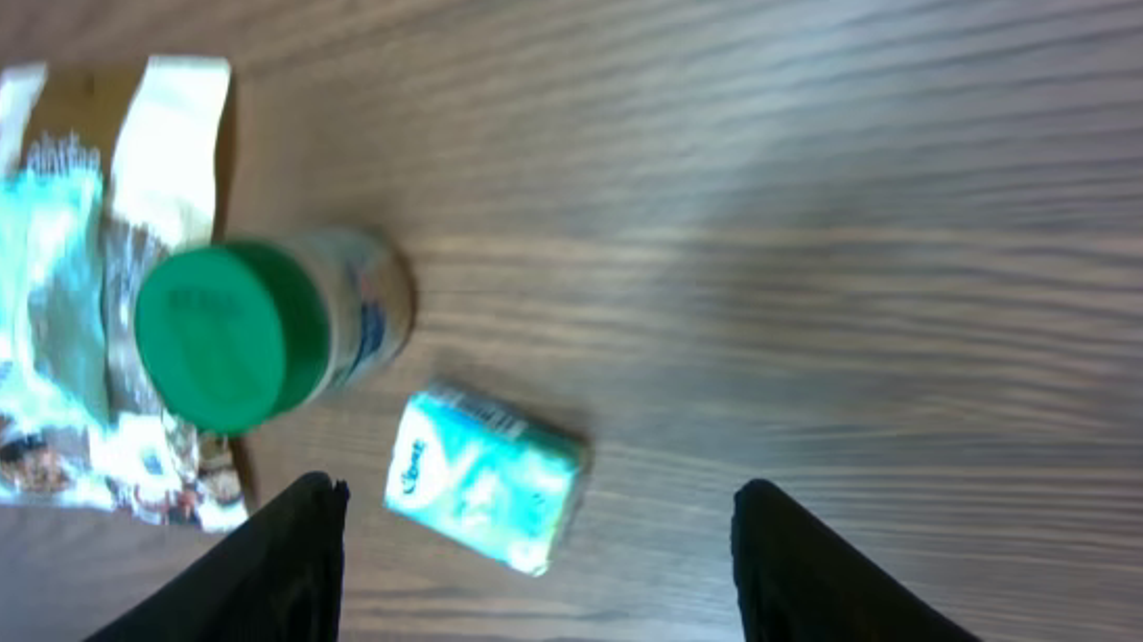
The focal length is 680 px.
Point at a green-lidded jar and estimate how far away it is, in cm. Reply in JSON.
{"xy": [272, 316], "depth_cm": 21.7}
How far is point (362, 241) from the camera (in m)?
0.278
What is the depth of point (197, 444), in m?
0.322
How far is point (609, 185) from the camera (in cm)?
26.1
